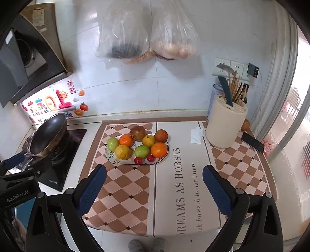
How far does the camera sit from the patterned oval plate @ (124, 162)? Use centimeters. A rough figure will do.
48 cm, roughly.
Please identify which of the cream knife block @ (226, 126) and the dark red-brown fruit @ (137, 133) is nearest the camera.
The cream knife block is closer to the camera.
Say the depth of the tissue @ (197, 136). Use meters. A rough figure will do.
I'd estimate 0.54 m.
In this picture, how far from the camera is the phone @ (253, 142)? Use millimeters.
Close to 479 mm.
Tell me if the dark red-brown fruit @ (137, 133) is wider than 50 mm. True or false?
true
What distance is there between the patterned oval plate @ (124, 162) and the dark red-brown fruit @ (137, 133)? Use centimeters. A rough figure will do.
14 cm
